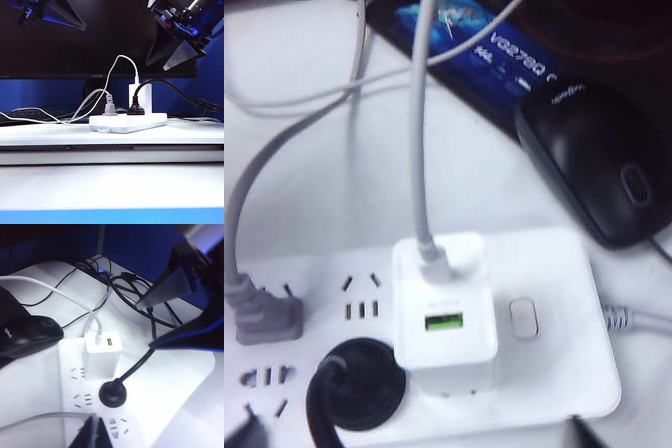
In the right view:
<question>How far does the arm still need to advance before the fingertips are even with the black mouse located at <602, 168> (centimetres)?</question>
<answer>16.3</answer>
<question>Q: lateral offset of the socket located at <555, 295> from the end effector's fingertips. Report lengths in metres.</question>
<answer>right 0.052</answer>
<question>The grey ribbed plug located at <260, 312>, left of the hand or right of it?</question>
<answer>left</answer>
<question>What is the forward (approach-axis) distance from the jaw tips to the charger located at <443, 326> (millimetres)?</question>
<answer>50</answer>
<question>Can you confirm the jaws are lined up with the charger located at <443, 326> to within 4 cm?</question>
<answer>yes</answer>
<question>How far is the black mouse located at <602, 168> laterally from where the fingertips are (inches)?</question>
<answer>right 3.1</answer>
